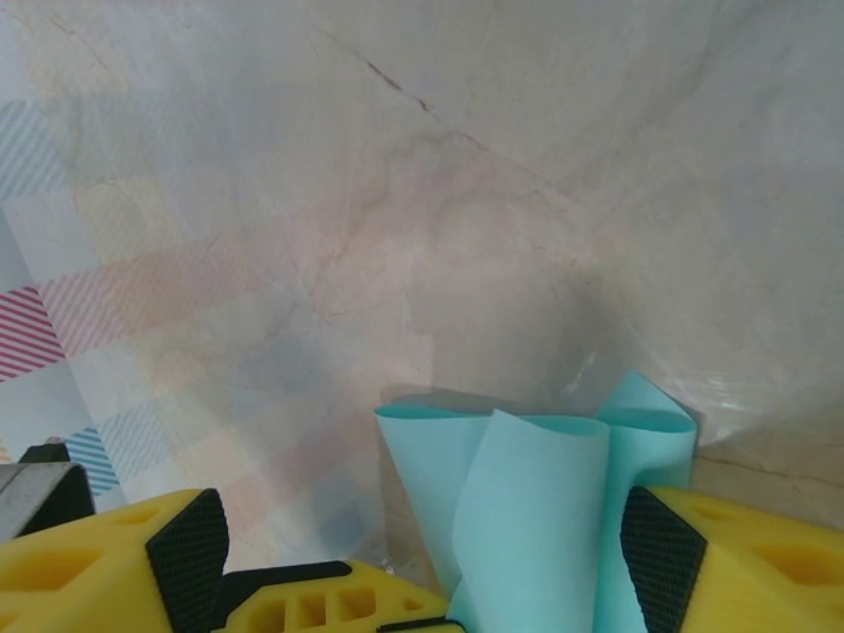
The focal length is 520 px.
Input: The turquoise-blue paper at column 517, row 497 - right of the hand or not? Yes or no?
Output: yes
